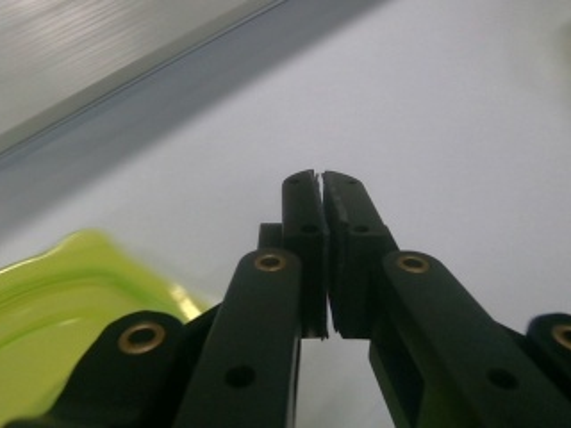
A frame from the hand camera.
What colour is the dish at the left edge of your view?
The dish is yellow-green.
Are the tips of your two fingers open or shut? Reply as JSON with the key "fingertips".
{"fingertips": "shut"}
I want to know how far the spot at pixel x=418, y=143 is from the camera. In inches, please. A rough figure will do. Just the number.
8
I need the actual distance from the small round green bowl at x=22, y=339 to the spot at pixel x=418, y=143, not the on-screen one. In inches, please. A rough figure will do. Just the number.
8
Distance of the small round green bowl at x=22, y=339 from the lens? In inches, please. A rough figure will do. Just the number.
6
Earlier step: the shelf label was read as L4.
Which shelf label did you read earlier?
The shelf label I read was L4.
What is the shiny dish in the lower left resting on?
a pale, flat surface
